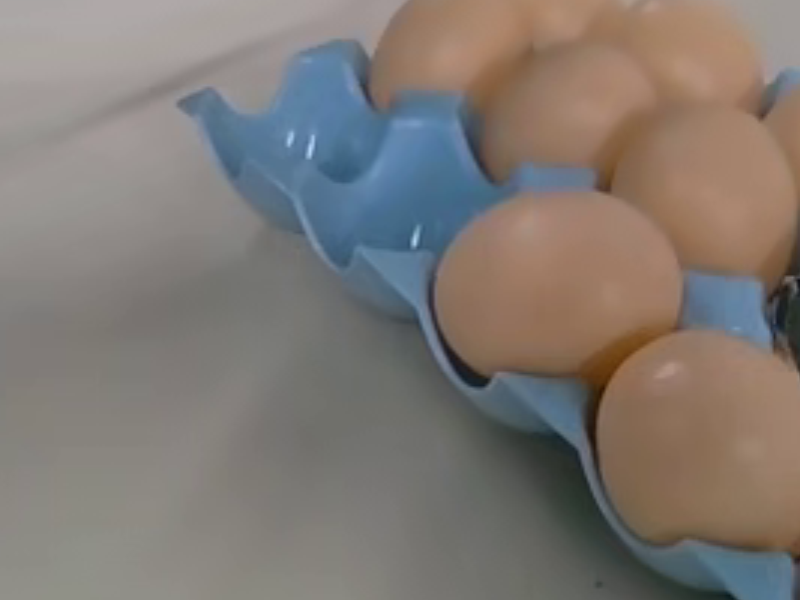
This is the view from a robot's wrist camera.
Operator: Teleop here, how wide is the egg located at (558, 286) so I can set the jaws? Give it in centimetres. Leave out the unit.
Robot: 4.6
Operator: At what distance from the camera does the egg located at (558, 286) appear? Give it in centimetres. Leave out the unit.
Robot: 21.5
